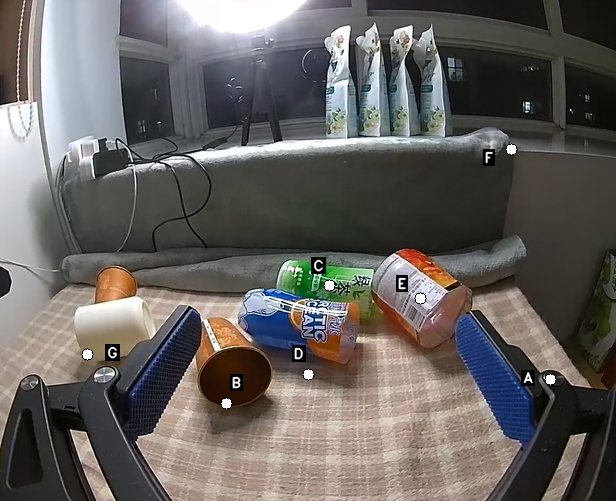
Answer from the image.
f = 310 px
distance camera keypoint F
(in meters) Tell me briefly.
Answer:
0.364 m, roughly.
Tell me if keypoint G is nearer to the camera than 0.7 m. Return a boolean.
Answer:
true
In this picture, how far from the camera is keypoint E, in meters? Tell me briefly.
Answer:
Around 0.292 m.
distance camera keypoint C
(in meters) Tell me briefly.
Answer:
Roughly 0.364 m.
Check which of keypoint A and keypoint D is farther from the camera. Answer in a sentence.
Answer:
I think keypoint D.
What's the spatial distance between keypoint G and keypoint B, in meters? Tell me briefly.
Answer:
Close to 0.193 m.
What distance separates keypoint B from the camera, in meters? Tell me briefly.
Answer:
Around 0.269 m.
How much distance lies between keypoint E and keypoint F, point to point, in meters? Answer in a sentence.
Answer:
That's roughly 0.279 m.
